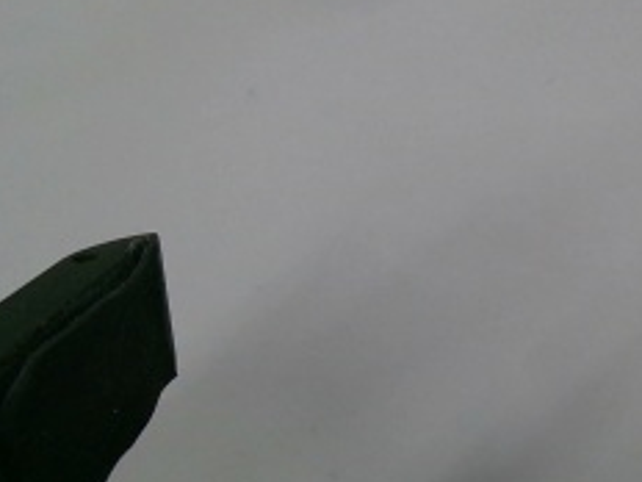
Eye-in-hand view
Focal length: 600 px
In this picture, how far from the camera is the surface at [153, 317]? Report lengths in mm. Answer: Maybe 92 millimetres.
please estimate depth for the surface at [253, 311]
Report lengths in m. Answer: Close to 0.184 metres.
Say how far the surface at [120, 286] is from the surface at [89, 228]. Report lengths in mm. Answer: Straight line: 134 millimetres.
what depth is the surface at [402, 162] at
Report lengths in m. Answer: Around 0.205 metres.
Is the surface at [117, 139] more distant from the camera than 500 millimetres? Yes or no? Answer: no
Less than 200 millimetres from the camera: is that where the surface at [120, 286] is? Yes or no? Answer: yes
